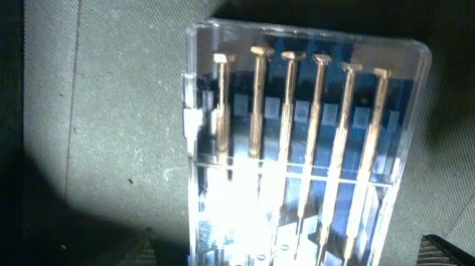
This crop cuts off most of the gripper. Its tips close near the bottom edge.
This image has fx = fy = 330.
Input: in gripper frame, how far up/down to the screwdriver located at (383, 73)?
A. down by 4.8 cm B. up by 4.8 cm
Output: B
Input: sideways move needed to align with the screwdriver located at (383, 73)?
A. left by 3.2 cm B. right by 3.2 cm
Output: B
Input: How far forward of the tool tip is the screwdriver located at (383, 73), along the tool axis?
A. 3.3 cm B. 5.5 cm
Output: A
